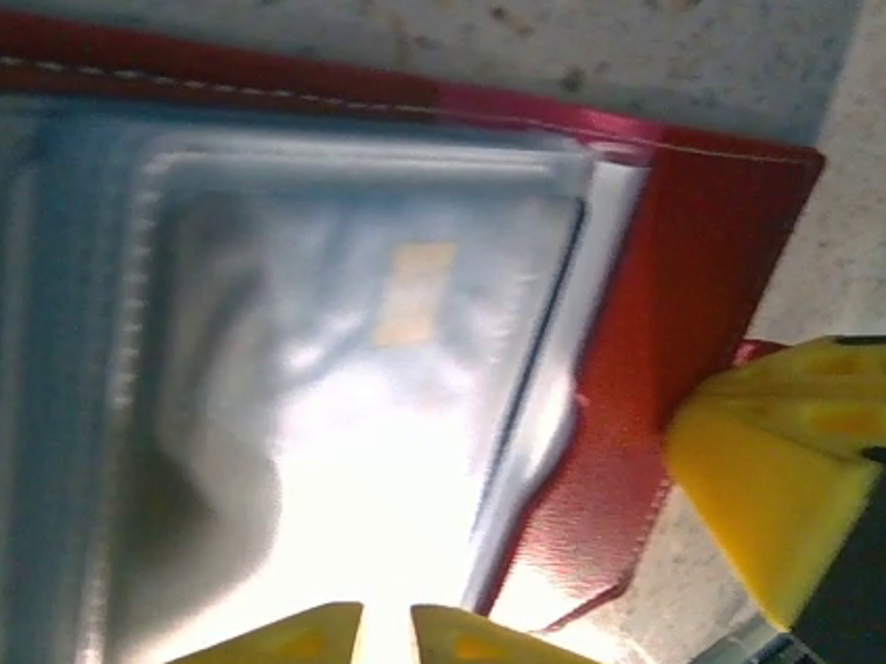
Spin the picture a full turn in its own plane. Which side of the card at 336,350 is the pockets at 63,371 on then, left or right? left
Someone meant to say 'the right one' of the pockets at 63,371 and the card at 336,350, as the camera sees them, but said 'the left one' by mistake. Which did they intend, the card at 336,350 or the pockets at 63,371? the card
